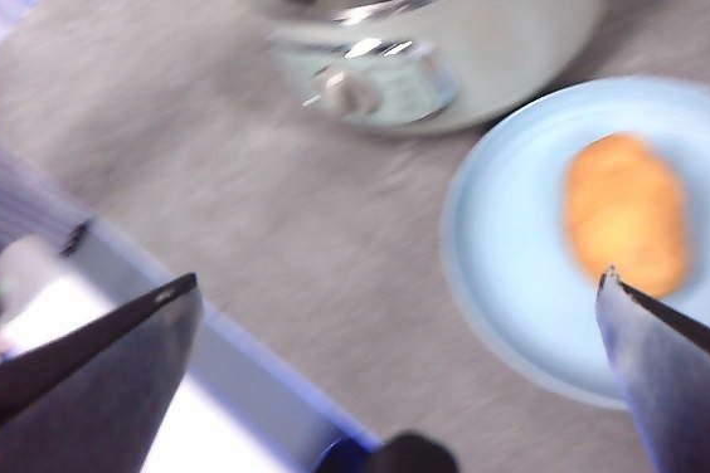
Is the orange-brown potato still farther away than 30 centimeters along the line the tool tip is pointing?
Nope
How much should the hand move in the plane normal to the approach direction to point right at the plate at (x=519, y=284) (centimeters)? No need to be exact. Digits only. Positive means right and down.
7, 11
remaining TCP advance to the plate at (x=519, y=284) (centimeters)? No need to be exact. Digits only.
18
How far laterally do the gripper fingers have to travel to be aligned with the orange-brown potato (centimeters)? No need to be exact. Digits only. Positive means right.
11
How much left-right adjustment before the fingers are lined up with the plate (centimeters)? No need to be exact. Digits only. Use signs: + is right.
7
